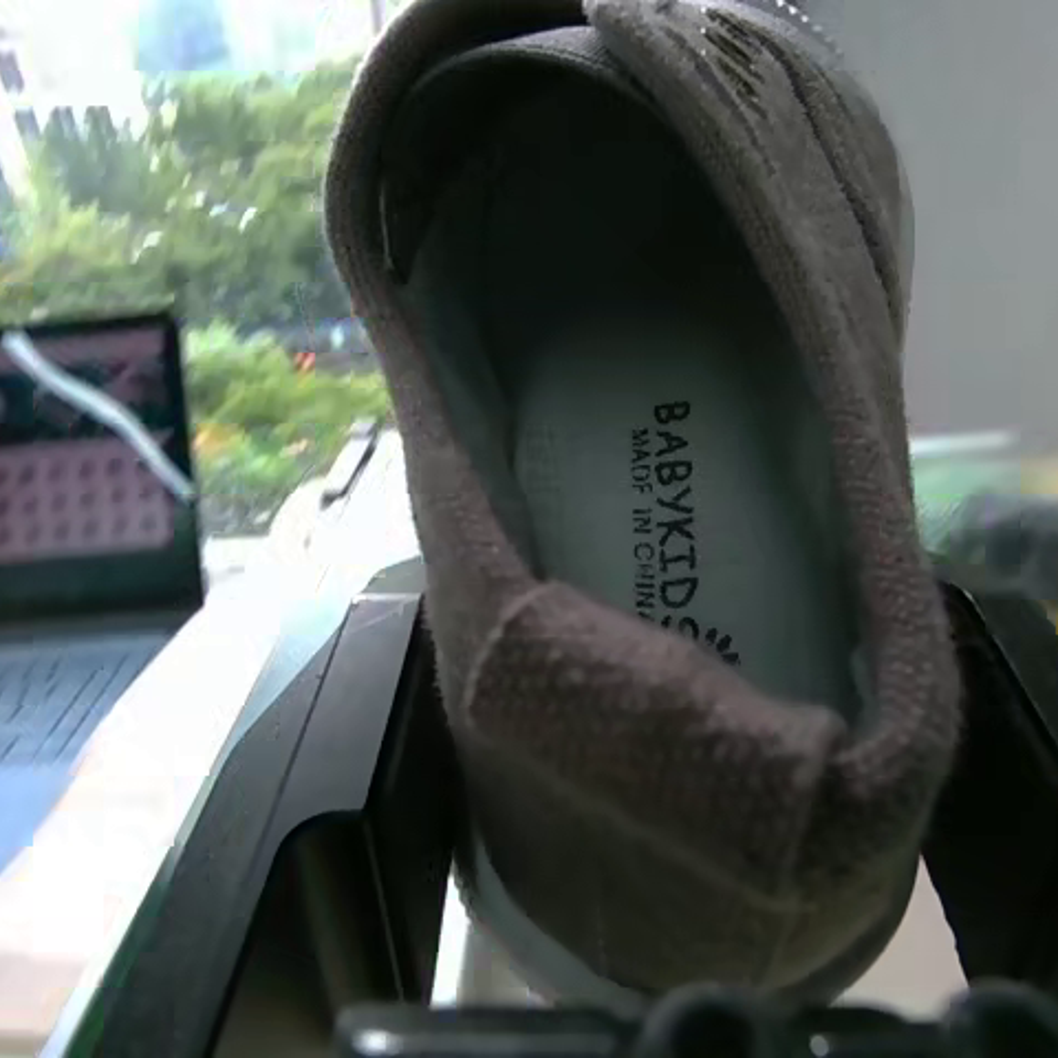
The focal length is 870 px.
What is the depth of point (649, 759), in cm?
5.7
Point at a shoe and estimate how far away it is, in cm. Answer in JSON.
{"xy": [702, 792], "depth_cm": 5.6}
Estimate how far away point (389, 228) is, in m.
0.085
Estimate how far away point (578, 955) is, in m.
0.072
